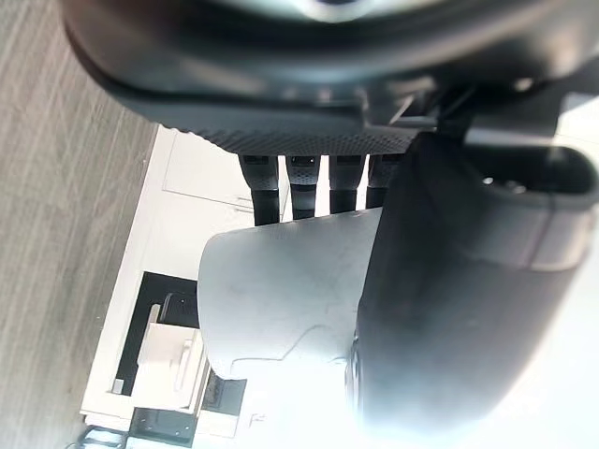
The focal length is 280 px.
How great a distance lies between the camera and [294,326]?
9.5 centimetres

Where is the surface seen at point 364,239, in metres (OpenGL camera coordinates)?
(0.019, 0.000, -0.100)

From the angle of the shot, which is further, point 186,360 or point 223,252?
point 186,360

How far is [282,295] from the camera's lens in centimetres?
9.8

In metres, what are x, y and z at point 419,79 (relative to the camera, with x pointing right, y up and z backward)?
(0.018, 0.027, -0.046)

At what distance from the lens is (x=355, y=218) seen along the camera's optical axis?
0.108m

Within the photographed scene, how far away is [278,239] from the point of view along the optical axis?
0.107m

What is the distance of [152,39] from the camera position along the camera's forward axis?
43 mm

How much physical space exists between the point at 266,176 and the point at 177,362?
3.805 ft

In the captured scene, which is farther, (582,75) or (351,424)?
(351,424)

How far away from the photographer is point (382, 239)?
0.205 ft

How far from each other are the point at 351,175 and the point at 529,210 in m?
0.085

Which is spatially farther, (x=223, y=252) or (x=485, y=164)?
(x=223, y=252)

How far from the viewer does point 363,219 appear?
10.7 centimetres

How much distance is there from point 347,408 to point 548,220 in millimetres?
72

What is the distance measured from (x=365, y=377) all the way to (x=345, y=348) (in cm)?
2.1

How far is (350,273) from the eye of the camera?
9.6 centimetres

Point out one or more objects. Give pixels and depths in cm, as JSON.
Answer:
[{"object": "cup", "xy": [282, 299], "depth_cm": 9.8}]
